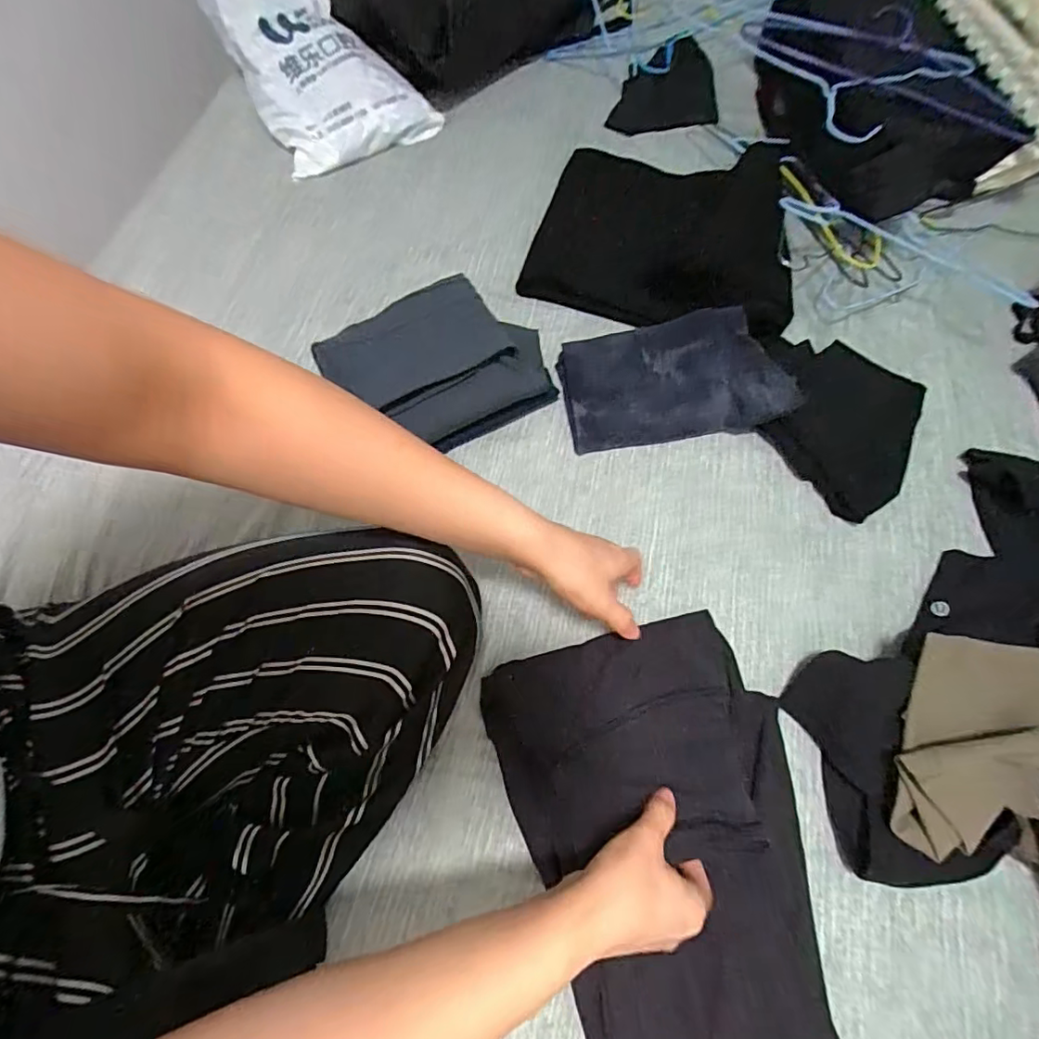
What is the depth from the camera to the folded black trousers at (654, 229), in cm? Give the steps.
Edges: (516, 282), (791, 280)
Real size across the line of sight ~ 32.5 cm
Size in the image = sqrt((791 - 516)**2 + (282 - 280)**2) = 275 px
Focal length ~ 550 px
Depth = focal length * real size / size in the image = 550 * 32.5 / 275 = 65.0 cm
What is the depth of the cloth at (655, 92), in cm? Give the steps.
Edges: (606, 119), (718, 119)
Real size across the line of sight ~ 16.2 cm
Size in the image = 718 - 606 = 112 px
Depth = focal length * real size / size in the image = 550 * 16.2 / 112 = 79.6 cm
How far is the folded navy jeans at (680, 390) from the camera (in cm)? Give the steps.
Edges: (570, 430), (795, 379)
Real size across the line of sight ~ 24.1 cm
Size in the image = sqrt((795 - 570)**2 + (430 - 379)**2) = 231 px
Depth = focal length * real size / size in the image = 550 * 24.1 / 231 = 57.4 cm
